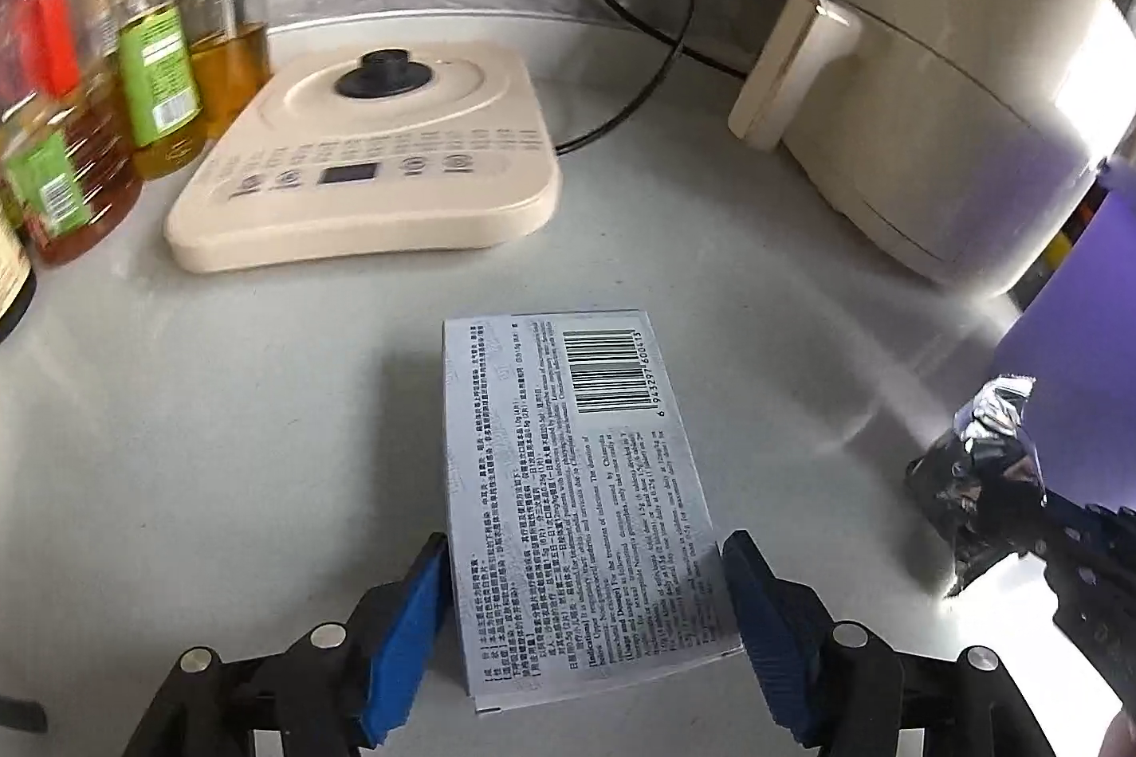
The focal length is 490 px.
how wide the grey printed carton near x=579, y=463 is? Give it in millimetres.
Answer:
63 mm
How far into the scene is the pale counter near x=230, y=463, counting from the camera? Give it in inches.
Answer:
The camera is 5 in from the pale counter near x=230, y=463.
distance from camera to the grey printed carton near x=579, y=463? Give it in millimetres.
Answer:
I'd say 120 mm.
